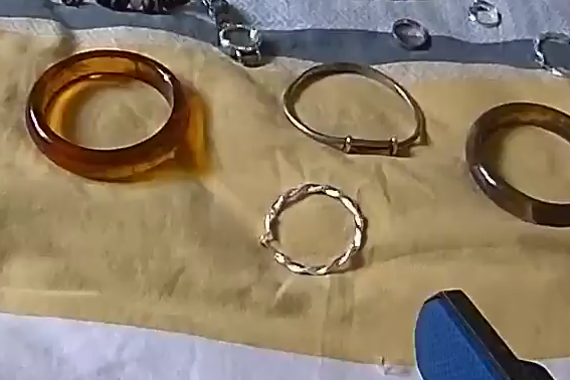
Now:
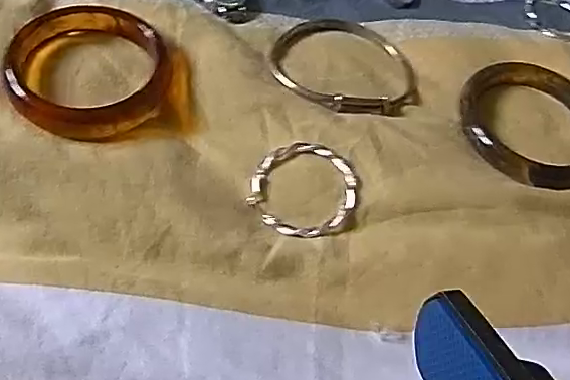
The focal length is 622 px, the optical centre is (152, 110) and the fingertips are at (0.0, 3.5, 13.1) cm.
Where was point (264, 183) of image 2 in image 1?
[275, 223]
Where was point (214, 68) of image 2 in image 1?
[229, 112]
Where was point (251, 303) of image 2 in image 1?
[261, 337]
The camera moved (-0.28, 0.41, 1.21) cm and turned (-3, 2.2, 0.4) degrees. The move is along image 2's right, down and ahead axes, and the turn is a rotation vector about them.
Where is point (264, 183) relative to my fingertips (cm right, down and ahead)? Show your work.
Same point in image 1: (275, 223)
Lens distortion: too large to triangulate
Depth: about 24.0 cm
Right of the camera = (x - centre x) * depth / focal length = (264 - 152) * 24.0 / 622 = 4.3 cm
Down from the camera = (y - centre y) * depth / focal length = (183 - 110) * 24.0 / 622 = 2.8 cm
Offset = (right, down, depth) - fingertips = (4.3, 2.8, 24.0) - (0.0, 3.5, 13.1) = (4.3, -0.7, 10.9) cm
Between the fingers? no
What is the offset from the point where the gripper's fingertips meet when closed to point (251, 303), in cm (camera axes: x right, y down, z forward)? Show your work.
Same point in image 1: (261, 337)
Lens distortion: too large to triangulate
Depth: about 20.7 cm
Right of the camera: about 3.5 cm
Down from the camera: about 6.7 cm
Offset = (right, down, depth) - fingertips = (3.5, 6.7, 20.7) - (0.0, 3.5, 13.1) = (3.5, 3.2, 7.6) cm
Between the fingers? no
